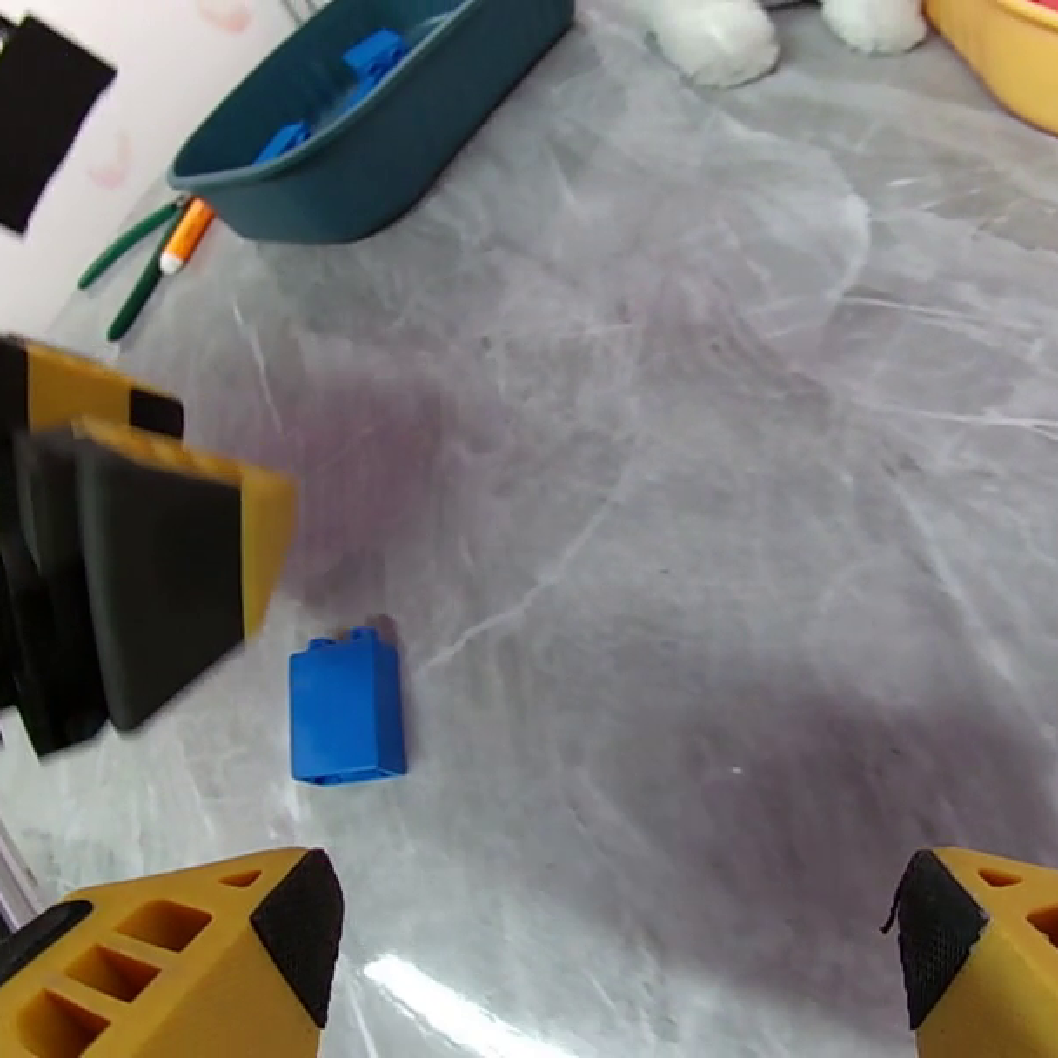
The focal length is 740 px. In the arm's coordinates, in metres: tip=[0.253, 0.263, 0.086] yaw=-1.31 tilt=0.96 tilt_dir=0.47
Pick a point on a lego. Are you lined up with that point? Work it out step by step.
Lego: pixel (347, 705)
Spot straight below the gripper: (717, 881)
Gap right in the picture ≈ -0.098 m
Gap up in the picture ≈ 0.045 m
Picture right, in the arm's axes = (cos(yaw), sin(yaw)) = (cos(-1.31), sin(-1.31)) = (0.258, -0.966)
Picture up, in the arm's axes = (-sin(yaw), cos(yaw)) = (0.966, 0.258)
Move = gap right * picture right + gap up * picture up = -0.098 * (0.258, -0.966) + 0.045 * (0.966, 0.258) = (0.018, 0.106) m
Goal = tip + move = (0.253, 0.263) + (0.018, 0.106) = (0.271, 0.369) m
Length of the move = sqrt(0.018^2 + 0.106^2) = 0.108 m
Lined up (within 0.02 m)? 0.108 >= 0.02, so no
